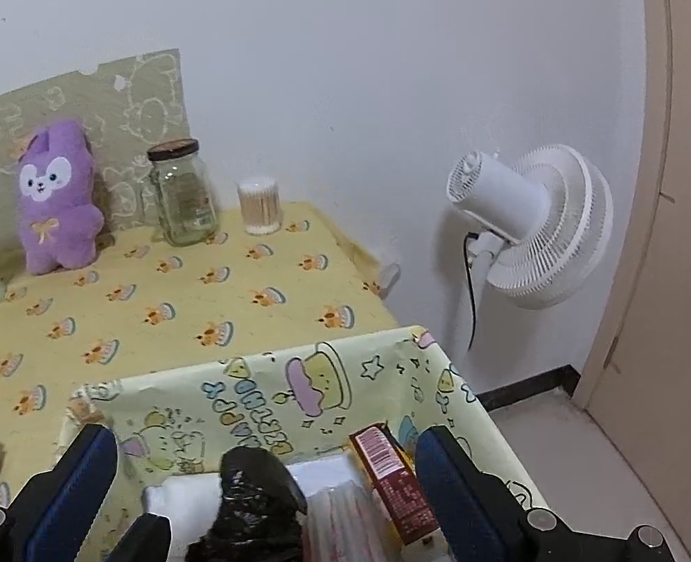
Checking: how far is point 123,549 from my camera right now in m? A rough figure will do. Answer in JSON. -> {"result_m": 0.08}
Can you tell how far point 326,73 is from the camera in m? A rough figure will do. Answer in JSON. -> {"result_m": 0.62}
Estimate the camera's range to point 300,61. I need it in m. A rough figure will do. Answer in JSON. -> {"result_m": 0.60}
How far off is point 399,434 from whoever took this picture in m? A rough figure will do. Answer in JSON. -> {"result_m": 0.25}
Does the camera see point 299,275 at a greater distance than point 504,399? Answer in JSON. -> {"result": false}
